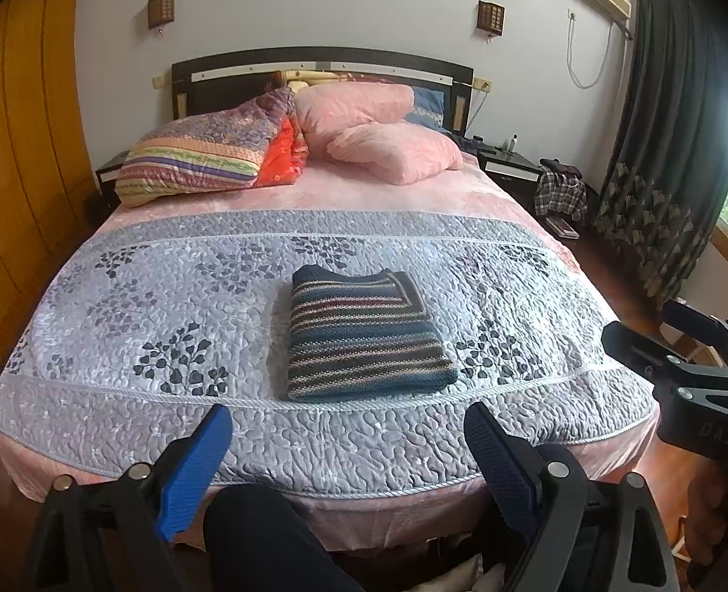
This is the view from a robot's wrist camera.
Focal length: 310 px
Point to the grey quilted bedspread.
(144, 329)

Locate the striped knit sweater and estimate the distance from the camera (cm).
(363, 339), 47.8 cm

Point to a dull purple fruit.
not in frame

